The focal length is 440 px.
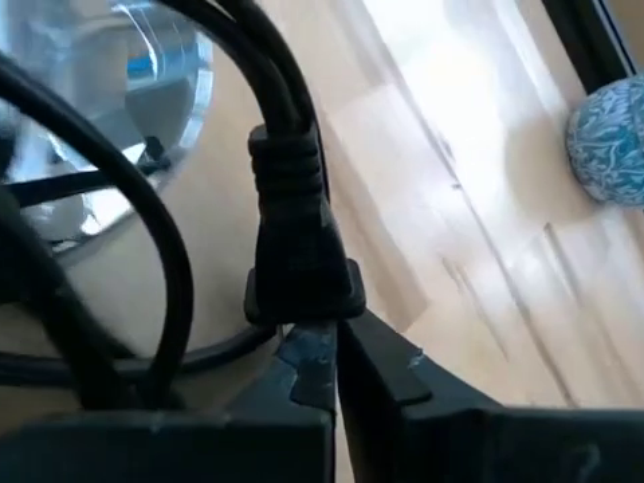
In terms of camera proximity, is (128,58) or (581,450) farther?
(128,58)

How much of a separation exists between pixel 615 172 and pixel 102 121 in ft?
0.576

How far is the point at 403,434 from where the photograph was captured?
0.194 ft

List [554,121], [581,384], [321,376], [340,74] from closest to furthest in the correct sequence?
[321,376]
[340,74]
[581,384]
[554,121]

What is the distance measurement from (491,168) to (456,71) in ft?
0.130

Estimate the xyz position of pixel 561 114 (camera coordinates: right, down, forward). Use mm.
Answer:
(110, -59, 207)

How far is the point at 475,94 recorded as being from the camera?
0.567ft

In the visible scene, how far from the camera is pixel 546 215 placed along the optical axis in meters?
0.179

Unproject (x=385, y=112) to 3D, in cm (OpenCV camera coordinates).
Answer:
(2.0, -4.2, 14.2)

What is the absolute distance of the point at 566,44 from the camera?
227 mm

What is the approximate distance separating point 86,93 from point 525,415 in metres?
0.094

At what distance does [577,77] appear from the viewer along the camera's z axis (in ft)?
0.740

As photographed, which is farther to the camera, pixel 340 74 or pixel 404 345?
pixel 340 74

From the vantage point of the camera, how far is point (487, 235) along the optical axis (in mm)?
155

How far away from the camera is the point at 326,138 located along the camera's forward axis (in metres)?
0.126

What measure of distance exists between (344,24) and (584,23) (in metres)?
0.163

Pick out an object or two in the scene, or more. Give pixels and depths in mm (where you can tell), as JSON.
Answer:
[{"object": "silvery socket", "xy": [145, 81], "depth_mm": 95}, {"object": "black cord", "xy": [298, 255]}]

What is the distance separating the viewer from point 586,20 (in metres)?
0.230
